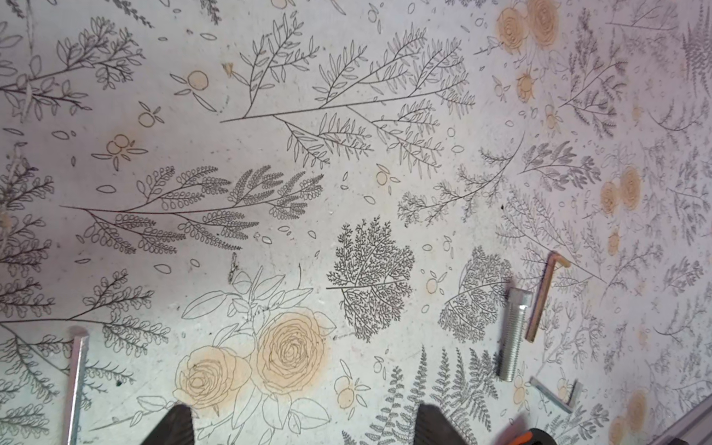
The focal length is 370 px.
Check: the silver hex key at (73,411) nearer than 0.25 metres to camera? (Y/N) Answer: Y
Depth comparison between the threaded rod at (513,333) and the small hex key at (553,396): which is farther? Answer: the small hex key
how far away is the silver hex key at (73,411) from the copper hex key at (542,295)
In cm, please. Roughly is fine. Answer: 30 centimetres
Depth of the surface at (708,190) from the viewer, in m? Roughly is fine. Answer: 0.50 metres
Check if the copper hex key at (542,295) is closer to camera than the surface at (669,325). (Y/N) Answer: Y
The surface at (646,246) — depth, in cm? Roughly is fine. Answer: 41 centimetres
